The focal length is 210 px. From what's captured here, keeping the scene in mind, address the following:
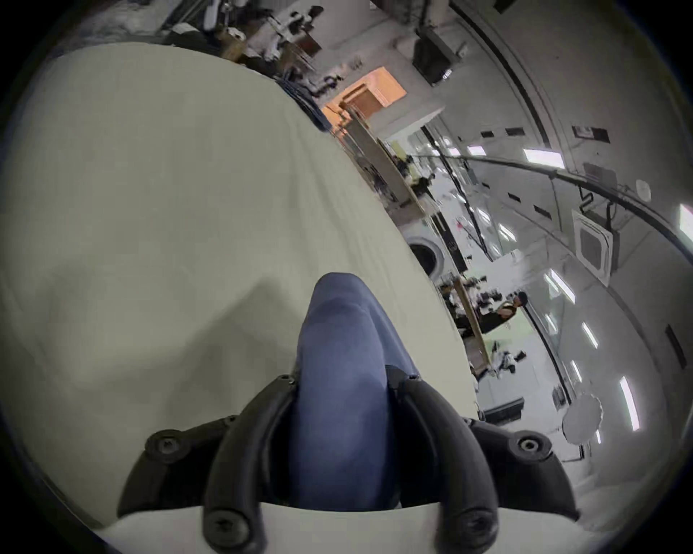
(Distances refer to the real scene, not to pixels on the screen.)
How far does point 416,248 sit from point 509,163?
532.7 cm

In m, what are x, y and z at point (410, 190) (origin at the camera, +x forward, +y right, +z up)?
(1.340, 0.455, 0.625)

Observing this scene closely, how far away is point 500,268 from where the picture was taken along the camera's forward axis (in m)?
5.75

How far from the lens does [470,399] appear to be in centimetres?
84.7

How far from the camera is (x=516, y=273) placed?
5489 mm

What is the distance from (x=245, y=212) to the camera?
177 mm

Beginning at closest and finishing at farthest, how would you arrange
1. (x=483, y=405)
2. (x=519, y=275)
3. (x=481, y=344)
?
(x=481, y=344)
(x=483, y=405)
(x=519, y=275)

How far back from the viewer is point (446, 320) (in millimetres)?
998

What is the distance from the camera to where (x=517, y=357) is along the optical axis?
10.052ft

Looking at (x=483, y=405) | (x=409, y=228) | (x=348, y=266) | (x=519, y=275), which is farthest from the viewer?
(x=519, y=275)

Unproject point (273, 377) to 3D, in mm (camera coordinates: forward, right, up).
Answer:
(134, -54, -73)

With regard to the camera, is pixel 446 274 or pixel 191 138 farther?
pixel 446 274

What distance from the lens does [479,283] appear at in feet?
16.50

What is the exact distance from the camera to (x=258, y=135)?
25.3cm

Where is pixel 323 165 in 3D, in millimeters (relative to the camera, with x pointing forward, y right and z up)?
(451, -56, 274)

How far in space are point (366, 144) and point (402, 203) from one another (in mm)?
561

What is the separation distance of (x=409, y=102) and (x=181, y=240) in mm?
6643

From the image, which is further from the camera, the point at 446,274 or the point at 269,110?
the point at 446,274

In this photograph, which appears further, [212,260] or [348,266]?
[348,266]

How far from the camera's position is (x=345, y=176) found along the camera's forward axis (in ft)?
1.92

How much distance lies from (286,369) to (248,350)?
1.37 inches

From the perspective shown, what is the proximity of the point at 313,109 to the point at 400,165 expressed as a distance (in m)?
2.15

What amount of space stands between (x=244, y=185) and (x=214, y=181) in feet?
0.13
